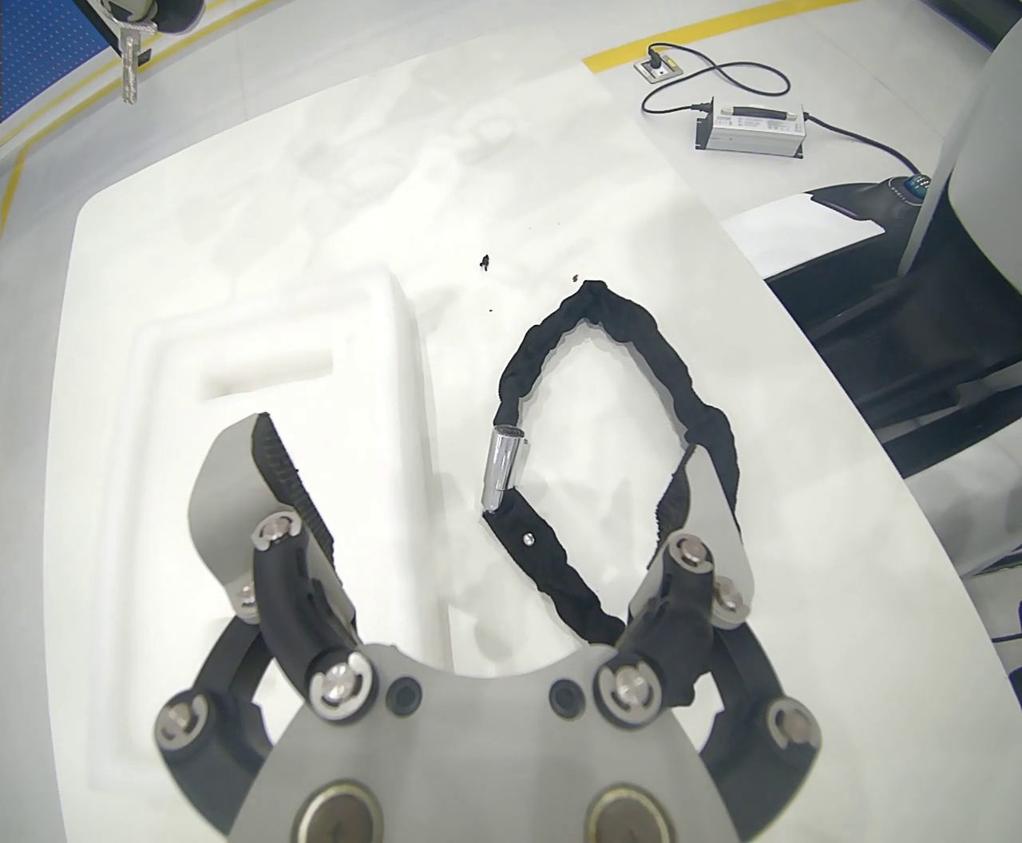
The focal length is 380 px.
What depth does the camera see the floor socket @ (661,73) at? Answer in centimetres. 111.7
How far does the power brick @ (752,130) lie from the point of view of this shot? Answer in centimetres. 93.3
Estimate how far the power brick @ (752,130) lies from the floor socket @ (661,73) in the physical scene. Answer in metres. 0.408
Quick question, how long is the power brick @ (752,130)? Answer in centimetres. 27.4
